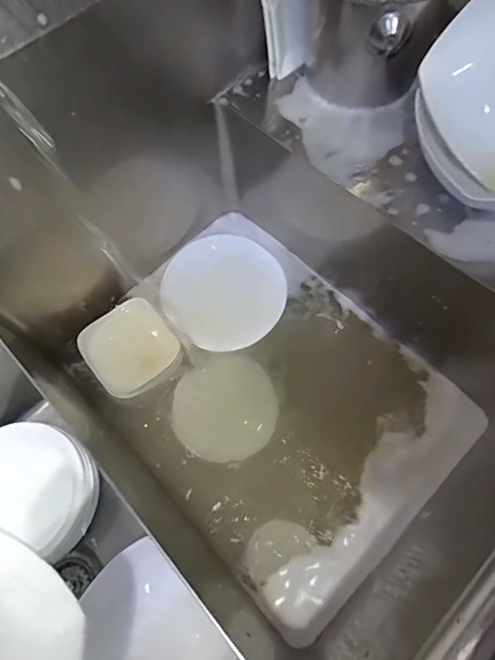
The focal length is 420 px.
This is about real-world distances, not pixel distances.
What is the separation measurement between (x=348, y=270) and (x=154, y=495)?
0.510m

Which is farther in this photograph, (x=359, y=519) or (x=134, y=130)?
(x=134, y=130)

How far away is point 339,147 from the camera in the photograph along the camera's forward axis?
597 millimetres

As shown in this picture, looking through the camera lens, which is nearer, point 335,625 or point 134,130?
point 335,625

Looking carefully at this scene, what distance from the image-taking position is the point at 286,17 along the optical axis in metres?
0.596

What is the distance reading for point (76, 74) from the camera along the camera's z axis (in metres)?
0.643

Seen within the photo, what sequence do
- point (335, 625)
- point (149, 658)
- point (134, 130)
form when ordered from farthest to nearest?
point (134, 130) → point (149, 658) → point (335, 625)

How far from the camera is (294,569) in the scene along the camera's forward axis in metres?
0.609

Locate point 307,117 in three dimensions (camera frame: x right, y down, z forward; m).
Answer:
(0.086, -0.307, 0.614)

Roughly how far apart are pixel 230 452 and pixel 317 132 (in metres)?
0.499

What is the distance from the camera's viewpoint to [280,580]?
60.4cm

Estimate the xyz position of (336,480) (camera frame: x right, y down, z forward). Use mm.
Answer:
(135, 229, 646)

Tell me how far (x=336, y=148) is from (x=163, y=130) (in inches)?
12.82

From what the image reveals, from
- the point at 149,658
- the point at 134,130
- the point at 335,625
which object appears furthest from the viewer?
the point at 134,130

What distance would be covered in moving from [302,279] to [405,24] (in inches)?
15.86

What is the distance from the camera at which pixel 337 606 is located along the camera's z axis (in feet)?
1.907

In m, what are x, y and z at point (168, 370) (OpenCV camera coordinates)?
(-0.136, 0.070, 0.728)

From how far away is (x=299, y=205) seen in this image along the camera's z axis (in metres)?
0.709

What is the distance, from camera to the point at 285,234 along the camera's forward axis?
2.647 feet

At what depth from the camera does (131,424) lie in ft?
2.278

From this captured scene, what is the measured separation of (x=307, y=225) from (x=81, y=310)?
425 mm

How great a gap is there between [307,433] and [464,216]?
39.4cm

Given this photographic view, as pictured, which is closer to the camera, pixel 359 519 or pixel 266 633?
pixel 266 633
